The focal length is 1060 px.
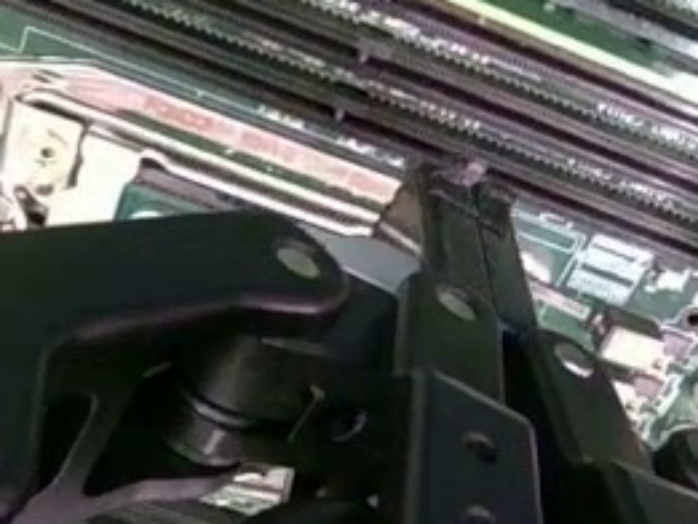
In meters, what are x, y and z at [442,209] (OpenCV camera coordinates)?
(0.013, -0.007, 0.147)

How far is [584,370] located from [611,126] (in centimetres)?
5.6

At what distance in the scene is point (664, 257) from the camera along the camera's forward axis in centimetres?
18.0

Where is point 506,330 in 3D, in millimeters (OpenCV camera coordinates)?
(19, 8, 125)

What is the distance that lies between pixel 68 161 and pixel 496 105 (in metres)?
0.069

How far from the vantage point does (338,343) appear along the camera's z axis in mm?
112

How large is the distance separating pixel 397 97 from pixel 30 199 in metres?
0.064

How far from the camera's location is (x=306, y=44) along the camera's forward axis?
160 mm

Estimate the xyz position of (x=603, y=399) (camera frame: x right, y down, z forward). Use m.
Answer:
(0.029, 0.016, 0.119)

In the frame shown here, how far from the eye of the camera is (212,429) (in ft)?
0.355

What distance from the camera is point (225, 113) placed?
169mm

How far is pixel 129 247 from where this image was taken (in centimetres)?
10.2

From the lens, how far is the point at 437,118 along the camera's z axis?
16.9 centimetres

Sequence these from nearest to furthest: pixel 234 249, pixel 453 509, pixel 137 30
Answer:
pixel 453 509, pixel 234 249, pixel 137 30

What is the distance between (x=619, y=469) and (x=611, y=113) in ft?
0.269

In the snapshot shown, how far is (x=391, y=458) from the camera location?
0.089 meters

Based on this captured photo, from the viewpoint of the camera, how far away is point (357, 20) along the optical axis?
162mm

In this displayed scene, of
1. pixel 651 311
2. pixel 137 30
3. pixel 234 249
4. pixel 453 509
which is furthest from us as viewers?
pixel 651 311

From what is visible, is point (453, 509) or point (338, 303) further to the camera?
point (338, 303)

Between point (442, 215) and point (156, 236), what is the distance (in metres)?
0.051

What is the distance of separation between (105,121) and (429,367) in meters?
0.086

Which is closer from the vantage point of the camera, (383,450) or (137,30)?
(383,450)

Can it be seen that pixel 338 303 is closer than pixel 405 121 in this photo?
Yes
